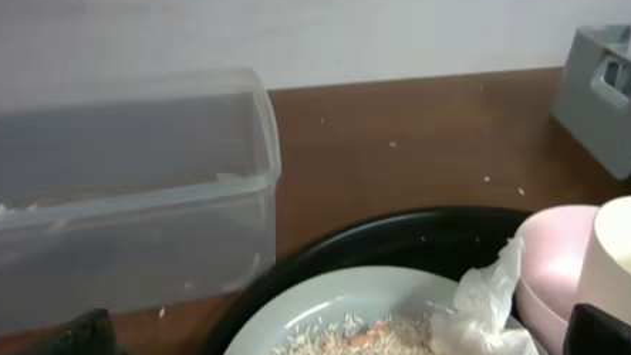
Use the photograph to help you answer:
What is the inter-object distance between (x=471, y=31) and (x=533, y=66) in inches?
4.81

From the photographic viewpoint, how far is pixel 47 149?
0.41 m

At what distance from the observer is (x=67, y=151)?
41.9 cm

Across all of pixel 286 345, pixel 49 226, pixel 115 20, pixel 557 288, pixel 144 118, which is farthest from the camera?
pixel 115 20

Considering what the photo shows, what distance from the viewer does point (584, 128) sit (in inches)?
18.42

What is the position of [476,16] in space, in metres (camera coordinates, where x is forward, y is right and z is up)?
(0.606, 0.219, 0.218)

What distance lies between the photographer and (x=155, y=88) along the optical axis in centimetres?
41.1

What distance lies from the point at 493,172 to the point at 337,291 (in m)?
0.23

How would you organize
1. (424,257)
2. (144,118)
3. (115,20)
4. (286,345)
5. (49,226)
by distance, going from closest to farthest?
(49,226) → (286,345) → (424,257) → (144,118) → (115,20)

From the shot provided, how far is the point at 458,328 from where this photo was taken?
0.25 m

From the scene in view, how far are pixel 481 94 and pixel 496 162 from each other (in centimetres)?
16.6

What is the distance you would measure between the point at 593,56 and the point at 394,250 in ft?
1.01

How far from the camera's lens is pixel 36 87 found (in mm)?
574

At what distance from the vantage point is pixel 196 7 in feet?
1.81

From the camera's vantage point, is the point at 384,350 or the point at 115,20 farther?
the point at 115,20

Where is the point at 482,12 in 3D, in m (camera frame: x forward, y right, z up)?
(0.603, 0.226, 0.223)

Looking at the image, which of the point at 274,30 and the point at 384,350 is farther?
the point at 274,30

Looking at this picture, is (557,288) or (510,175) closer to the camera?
(557,288)

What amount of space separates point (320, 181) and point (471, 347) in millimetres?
229

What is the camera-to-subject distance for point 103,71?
57.7 centimetres

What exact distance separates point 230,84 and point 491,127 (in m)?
0.30

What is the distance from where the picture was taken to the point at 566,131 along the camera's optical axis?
501 mm

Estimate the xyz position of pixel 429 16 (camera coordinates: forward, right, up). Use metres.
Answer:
(0.597, 0.152, 0.213)
